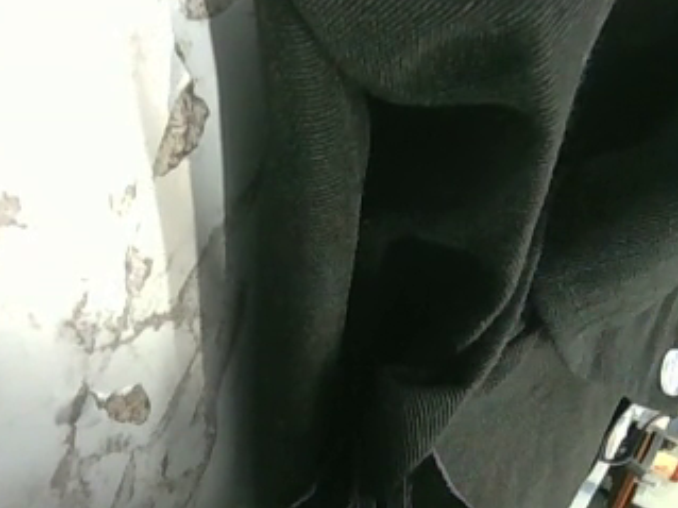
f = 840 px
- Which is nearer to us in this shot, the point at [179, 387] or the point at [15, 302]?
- The point at [15, 302].
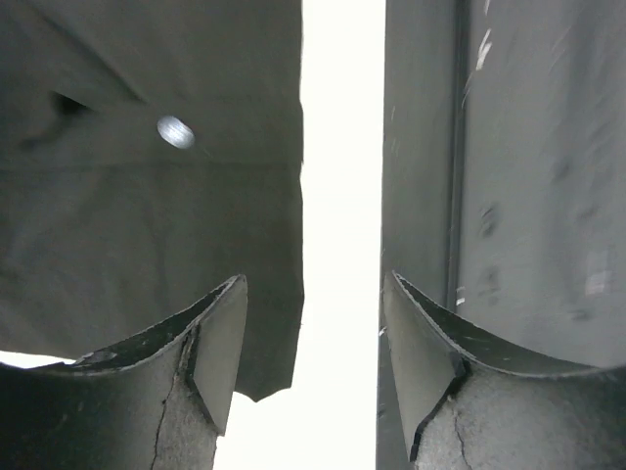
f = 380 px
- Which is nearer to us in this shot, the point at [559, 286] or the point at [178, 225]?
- The point at [559, 286].
